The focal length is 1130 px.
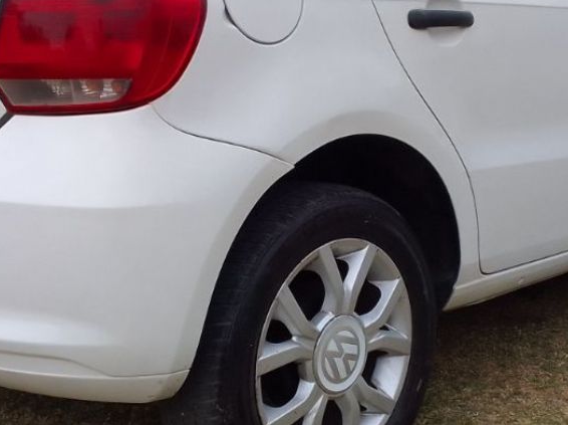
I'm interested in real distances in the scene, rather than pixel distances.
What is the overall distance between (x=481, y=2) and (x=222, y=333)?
1.00 meters

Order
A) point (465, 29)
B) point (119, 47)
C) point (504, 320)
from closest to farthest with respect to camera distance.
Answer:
point (119, 47) < point (465, 29) < point (504, 320)

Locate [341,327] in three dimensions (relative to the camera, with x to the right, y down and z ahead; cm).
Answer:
(12, 24, 239)

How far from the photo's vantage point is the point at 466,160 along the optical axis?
260 cm

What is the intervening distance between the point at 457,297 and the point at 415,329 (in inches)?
8.8

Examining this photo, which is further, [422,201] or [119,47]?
[422,201]

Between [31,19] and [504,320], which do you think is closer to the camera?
[31,19]

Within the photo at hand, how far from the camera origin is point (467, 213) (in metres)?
2.64

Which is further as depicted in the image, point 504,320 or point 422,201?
point 504,320

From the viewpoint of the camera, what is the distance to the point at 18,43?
1.98 metres

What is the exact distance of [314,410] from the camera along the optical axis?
2366mm

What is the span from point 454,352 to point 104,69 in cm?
177

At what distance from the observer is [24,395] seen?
3.08 m

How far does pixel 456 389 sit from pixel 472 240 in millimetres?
585

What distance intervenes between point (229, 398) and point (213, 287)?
230mm

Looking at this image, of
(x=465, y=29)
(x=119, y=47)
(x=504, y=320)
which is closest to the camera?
(x=119, y=47)

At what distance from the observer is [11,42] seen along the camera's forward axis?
198cm

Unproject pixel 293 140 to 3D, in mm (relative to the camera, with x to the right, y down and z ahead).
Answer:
(18, -139, 2167)

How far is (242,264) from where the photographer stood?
2.17 metres

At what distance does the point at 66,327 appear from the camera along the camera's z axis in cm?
200

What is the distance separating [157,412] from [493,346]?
3.45 ft

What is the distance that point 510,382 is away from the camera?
3.13 metres

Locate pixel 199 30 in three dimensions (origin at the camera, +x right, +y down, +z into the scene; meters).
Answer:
(-0.15, -0.32, 2.01)
